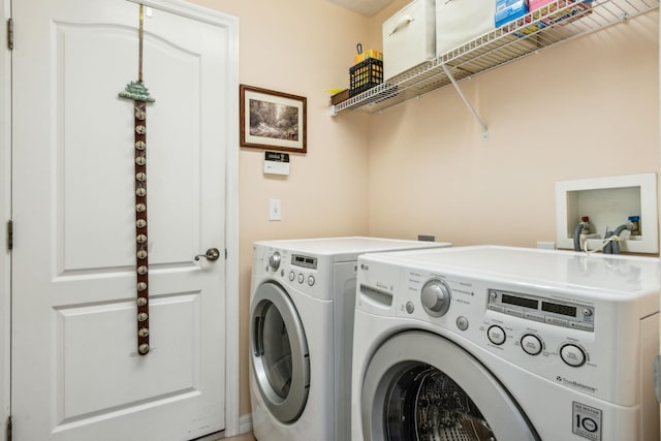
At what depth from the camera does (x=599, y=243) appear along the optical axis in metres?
1.25

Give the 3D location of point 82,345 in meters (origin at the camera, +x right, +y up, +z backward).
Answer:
(-1.03, -0.52, -1.51)

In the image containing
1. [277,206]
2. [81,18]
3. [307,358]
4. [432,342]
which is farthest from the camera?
[277,206]

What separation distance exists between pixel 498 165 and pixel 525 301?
3.61ft

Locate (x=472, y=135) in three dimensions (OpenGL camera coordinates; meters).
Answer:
(0.67, 0.40, -1.71)

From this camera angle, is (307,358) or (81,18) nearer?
(307,358)

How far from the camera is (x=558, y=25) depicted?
120 centimetres

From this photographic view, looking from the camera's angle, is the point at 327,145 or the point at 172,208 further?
the point at 327,145

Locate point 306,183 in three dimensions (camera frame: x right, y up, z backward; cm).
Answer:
(-14, 22, -210)

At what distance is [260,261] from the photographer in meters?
1.65

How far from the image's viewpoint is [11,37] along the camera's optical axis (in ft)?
4.58

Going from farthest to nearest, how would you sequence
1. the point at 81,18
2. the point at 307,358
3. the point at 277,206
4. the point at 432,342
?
the point at 277,206
the point at 81,18
the point at 307,358
the point at 432,342

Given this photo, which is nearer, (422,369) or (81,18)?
(422,369)

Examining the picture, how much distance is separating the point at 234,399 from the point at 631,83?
211cm

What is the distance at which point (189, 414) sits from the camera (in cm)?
173

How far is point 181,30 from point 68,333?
1.43 m

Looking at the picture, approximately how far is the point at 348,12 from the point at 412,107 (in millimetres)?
787

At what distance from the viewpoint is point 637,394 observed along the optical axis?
542 millimetres

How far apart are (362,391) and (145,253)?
1.15 m

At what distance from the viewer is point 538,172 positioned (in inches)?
57.2

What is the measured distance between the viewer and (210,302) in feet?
5.90

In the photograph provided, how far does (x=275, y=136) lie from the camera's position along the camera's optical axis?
1982 millimetres

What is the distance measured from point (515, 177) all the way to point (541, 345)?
1.09 m
